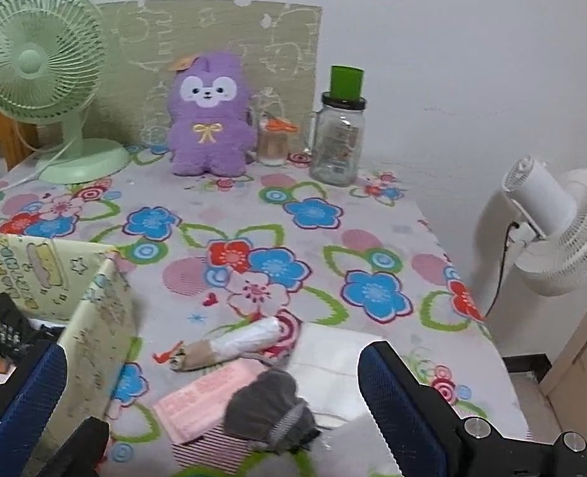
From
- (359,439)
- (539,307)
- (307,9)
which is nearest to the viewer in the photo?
(359,439)

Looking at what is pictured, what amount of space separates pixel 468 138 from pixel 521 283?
1.702 feet

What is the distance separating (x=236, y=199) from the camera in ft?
1.858

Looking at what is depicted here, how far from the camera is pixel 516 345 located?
1190 millimetres

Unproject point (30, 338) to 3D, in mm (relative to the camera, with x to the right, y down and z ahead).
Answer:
(-197, 79, 242)

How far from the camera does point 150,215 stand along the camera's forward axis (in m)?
0.500

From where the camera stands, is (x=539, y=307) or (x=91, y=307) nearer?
(x=91, y=307)

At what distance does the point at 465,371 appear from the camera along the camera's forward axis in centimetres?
34.0

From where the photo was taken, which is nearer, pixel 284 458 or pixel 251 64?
pixel 284 458

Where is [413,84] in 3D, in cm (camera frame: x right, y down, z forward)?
(25.0, -29.9, 70.9)

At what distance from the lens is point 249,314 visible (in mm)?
371

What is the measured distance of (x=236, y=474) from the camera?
23.4 cm

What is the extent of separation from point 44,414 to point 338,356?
25.2 centimetres

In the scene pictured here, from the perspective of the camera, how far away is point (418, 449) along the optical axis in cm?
7.8

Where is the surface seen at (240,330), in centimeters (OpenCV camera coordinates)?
(-4.3, 7.8, 32.1)

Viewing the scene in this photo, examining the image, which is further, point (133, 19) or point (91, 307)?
point (133, 19)

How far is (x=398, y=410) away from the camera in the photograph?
0.090 metres

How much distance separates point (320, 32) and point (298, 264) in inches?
17.89

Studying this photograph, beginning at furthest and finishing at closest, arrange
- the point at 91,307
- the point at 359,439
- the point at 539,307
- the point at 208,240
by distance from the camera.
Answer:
the point at 539,307
the point at 208,240
the point at 359,439
the point at 91,307

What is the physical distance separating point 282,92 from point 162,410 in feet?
1.979

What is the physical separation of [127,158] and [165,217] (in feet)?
0.712

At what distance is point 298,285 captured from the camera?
16.44 inches

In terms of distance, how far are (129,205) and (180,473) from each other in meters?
0.392
